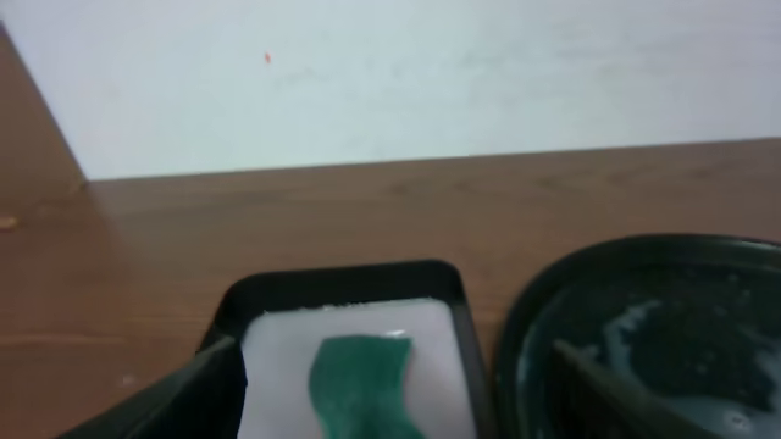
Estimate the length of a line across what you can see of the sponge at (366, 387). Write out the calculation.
Real span ≈ 5.9 cm
Opposite edges: (309, 387), (402, 387)
Span in the image = 402 - 309 = 93 px
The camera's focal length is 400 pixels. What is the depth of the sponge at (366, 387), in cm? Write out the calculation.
Depth = focal length · real span / span in the image = 400 · 5.9 / 93 = 25.4 cm
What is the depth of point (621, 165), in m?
0.54
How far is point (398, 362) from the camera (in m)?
0.26
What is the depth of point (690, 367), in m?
0.27
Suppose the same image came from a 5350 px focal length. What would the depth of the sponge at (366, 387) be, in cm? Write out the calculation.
Depth = focal length · real span / span in the image = 5350 · 5.9 / 93 = 339.4 cm
